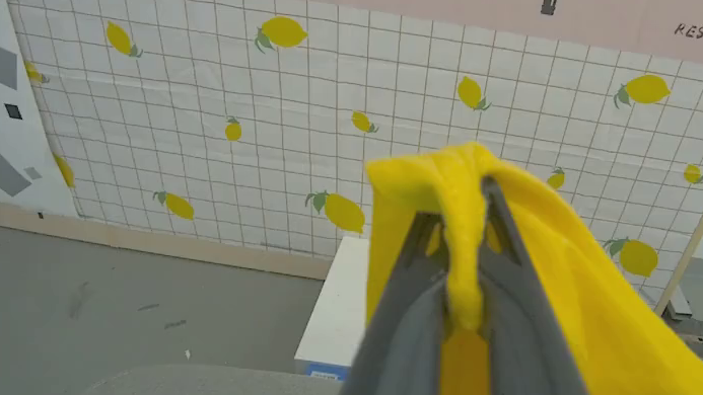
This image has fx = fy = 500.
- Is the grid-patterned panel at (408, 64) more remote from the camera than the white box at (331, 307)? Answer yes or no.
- no
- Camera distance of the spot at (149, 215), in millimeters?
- 1107 millimeters
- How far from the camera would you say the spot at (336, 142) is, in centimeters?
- 90.0 centimeters
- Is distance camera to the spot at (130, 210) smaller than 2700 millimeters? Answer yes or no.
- yes
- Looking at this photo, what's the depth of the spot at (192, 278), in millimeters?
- 1134 millimeters
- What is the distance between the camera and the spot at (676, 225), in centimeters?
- 84.4 centimeters
